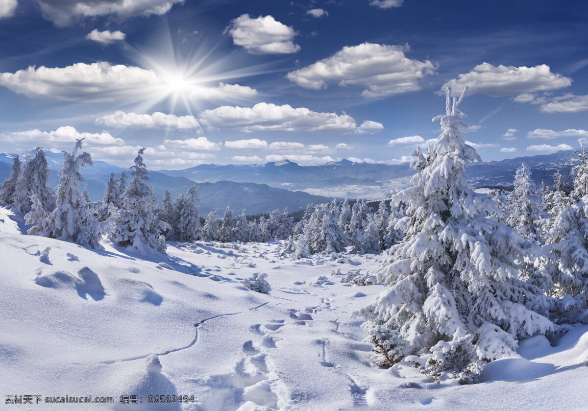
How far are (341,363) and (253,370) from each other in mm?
2380

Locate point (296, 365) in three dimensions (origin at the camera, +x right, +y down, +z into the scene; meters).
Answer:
(0.07, 3.87, 7.70)

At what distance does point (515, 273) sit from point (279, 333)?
6.91 meters

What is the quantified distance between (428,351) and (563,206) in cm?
909

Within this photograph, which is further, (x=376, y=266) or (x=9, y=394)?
(x=376, y=266)

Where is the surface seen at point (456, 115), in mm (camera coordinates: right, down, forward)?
(4769, -2639, 9320)

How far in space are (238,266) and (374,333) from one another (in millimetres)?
21042

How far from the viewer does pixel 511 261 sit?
29.0 ft

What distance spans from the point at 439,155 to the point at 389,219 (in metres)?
42.9

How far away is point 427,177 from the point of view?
9.38 metres

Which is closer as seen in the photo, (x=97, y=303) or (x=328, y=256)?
(x=97, y=303)

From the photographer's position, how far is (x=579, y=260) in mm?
10484

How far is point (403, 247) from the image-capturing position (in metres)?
9.67

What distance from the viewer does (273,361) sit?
7828mm

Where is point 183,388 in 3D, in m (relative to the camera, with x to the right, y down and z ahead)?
(-2.08, 3.44, 5.97)

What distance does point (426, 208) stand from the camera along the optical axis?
973 centimetres

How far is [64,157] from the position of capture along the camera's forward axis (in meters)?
21.0

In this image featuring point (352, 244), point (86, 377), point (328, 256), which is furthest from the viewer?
point (352, 244)

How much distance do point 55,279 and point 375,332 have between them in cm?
884

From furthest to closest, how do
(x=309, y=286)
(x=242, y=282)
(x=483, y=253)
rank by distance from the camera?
(x=309, y=286)
(x=242, y=282)
(x=483, y=253)

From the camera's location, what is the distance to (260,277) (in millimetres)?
17547

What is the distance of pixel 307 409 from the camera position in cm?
595

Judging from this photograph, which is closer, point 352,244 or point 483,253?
point 483,253
